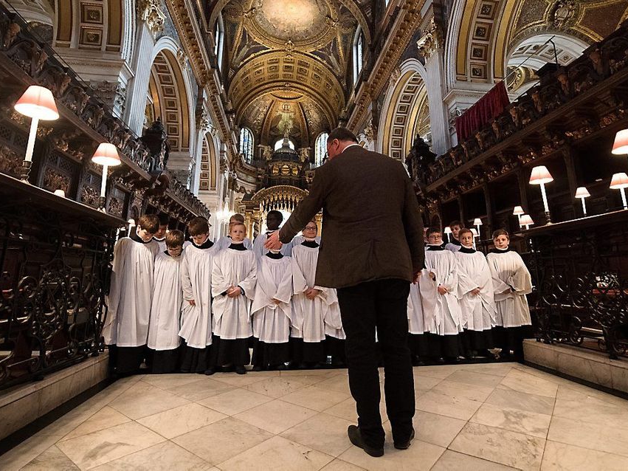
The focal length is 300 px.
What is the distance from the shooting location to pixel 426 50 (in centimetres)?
959

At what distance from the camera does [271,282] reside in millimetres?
3268

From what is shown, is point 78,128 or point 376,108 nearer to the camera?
point 78,128

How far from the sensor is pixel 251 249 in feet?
11.3

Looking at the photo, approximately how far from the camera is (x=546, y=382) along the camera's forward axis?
2551 millimetres

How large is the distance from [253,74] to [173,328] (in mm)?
22353

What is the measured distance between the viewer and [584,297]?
8.44 ft

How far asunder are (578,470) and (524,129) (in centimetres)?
630

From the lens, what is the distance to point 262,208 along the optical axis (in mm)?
21719

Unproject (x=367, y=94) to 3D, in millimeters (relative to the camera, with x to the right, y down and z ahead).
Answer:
(2622, -7094, 14996)

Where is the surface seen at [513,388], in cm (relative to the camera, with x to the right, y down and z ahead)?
(156, 120, 240)

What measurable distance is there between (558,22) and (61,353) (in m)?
15.7

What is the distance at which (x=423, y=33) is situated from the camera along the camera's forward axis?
9958 millimetres

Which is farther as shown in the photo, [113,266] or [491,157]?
[491,157]

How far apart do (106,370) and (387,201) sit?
2663 millimetres

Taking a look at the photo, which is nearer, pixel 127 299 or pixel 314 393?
pixel 314 393

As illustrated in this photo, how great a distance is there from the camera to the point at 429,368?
3.14 metres

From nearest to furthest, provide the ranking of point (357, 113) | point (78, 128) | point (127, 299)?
point (127, 299) < point (78, 128) < point (357, 113)

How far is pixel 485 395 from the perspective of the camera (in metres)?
2.25

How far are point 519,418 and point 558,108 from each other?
5620 mm

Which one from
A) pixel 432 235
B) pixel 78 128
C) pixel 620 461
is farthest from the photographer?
pixel 78 128

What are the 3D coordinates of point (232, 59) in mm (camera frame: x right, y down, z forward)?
(-5278, -11342, 18852)

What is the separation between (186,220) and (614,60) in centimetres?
1298
